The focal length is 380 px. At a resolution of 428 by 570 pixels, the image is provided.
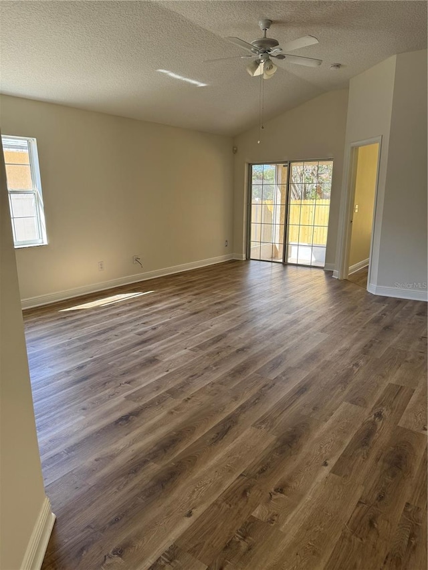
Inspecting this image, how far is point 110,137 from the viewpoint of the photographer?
559 cm

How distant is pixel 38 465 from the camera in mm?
1630

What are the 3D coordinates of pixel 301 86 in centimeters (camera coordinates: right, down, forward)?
(143, -324, 616)

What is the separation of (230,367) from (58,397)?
1.37 meters

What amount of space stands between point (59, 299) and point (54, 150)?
6.54ft

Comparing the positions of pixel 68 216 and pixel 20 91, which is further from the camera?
pixel 68 216

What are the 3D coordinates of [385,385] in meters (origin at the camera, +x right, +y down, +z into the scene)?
(1.33, 0.78, 2.93)

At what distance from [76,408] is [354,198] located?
17.6ft

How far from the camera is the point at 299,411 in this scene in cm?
258

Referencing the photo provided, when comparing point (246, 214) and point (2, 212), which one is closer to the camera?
point (2, 212)

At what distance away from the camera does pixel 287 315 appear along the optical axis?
14.9 ft

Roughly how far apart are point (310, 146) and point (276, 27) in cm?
323

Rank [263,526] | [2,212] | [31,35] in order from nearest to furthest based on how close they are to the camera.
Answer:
[2,212], [263,526], [31,35]

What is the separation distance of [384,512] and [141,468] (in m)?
1.23

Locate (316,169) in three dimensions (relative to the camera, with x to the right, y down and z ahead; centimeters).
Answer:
(194, -218, 713)

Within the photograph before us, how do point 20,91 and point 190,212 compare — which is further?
point 190,212

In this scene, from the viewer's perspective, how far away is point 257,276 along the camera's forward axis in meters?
6.68

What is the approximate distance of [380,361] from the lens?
3.34 metres

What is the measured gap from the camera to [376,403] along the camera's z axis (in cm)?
268

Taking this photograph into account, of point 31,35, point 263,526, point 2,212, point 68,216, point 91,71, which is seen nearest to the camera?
point 2,212

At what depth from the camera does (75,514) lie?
1766 millimetres

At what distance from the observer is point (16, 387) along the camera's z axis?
4.72 ft

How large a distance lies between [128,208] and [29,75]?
7.66ft
